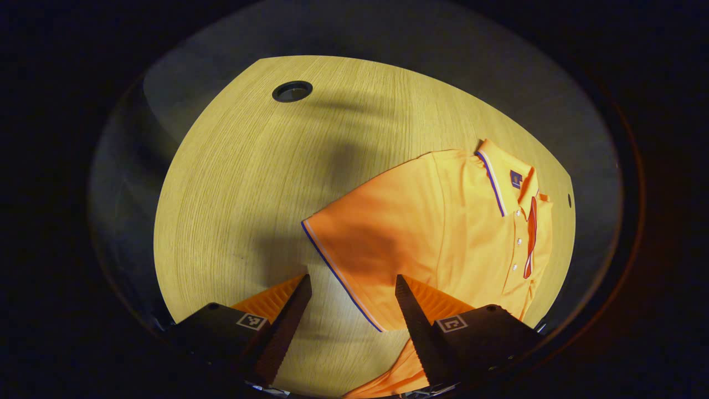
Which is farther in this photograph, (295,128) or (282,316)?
(295,128)

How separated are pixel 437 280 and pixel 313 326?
0.476ft

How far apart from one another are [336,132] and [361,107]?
6.0cm

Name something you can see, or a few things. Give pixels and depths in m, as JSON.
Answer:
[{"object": "pale wooden table", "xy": [232, 182], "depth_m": 0.161}]

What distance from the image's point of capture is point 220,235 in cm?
14.9

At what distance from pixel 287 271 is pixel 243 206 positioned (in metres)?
0.087

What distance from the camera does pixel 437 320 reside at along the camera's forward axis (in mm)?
65

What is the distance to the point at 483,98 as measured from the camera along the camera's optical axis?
0.235 m

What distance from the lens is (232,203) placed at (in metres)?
0.157

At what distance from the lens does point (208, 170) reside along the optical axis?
0.520 feet

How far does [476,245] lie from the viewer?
6.69 inches

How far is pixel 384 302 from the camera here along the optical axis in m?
0.150

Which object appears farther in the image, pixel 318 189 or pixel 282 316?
pixel 318 189

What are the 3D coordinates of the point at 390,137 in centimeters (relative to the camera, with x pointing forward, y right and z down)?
(19.1, 4.2, -8.7)

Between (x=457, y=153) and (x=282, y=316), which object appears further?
(x=457, y=153)

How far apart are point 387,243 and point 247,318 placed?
0.452 feet

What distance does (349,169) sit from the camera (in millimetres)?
178

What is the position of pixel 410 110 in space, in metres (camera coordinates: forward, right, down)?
(0.206, 0.078, -0.146)
